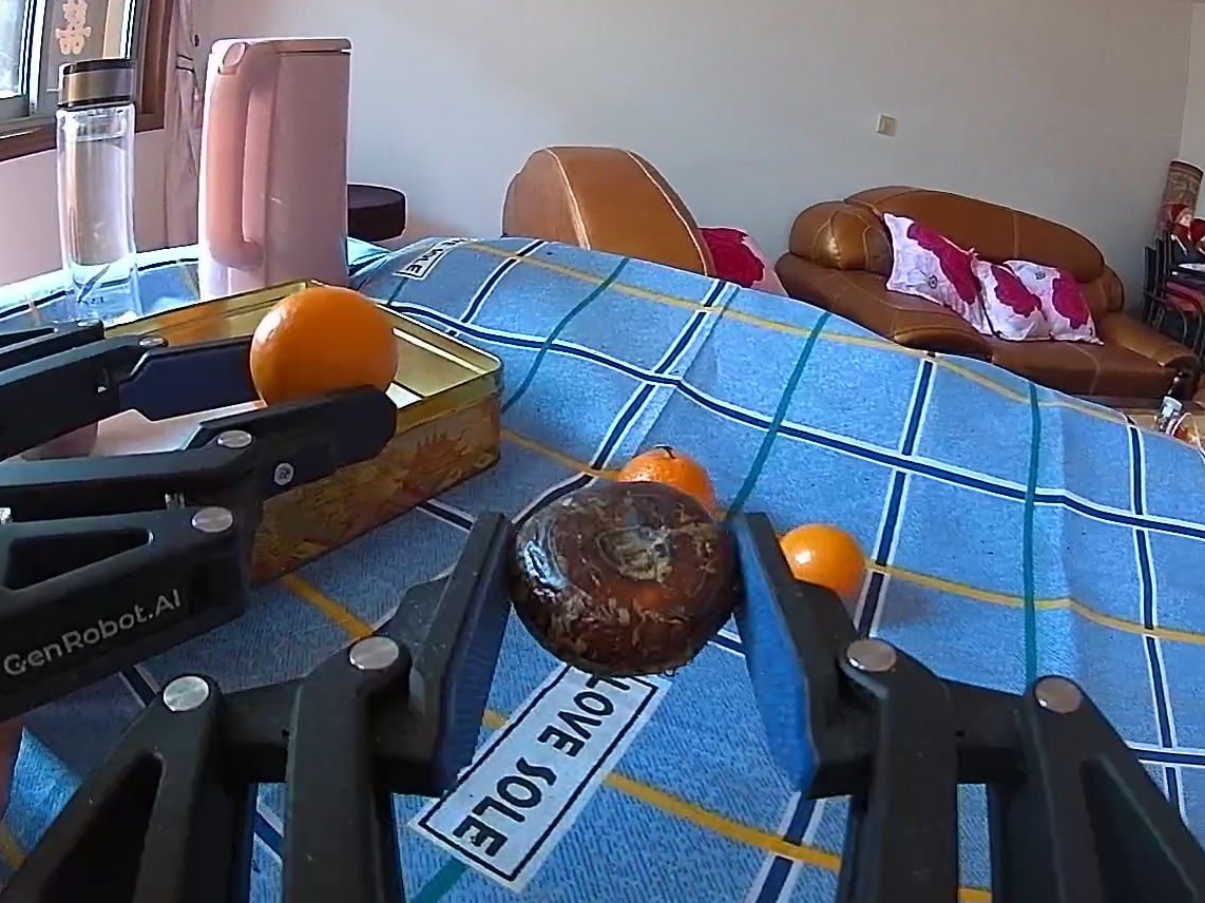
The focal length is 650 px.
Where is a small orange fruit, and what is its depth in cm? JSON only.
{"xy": [324, 338], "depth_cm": 14.4}
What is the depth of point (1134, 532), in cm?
26.7
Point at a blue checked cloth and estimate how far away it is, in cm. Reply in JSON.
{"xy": [822, 424], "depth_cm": 35.6}
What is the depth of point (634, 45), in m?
2.35
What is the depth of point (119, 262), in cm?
36.8
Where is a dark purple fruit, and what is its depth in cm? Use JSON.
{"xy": [623, 576], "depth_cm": 10.0}
